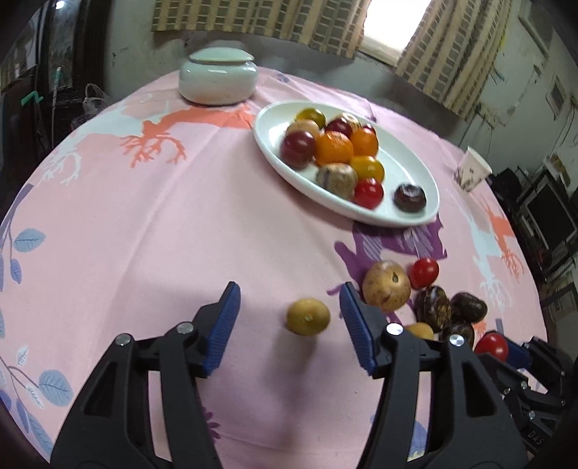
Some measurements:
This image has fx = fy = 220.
The small yellow fruit at pixel <308, 316> measures 2.8cm across.
